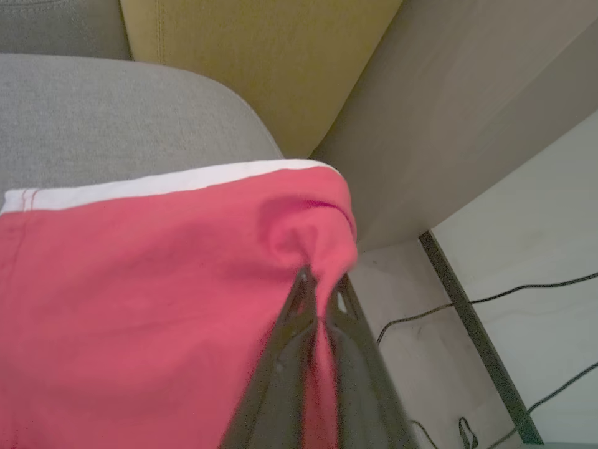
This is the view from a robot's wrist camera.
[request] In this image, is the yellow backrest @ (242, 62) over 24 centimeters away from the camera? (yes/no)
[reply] yes
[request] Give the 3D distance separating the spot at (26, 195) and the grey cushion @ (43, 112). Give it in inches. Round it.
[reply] 3 inches
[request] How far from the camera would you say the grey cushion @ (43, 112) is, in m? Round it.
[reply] 0.22 meters
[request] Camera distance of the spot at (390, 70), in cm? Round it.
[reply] 45 centimeters
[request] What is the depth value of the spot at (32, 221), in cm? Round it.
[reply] 16 centimeters
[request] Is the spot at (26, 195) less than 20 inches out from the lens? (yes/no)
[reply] yes
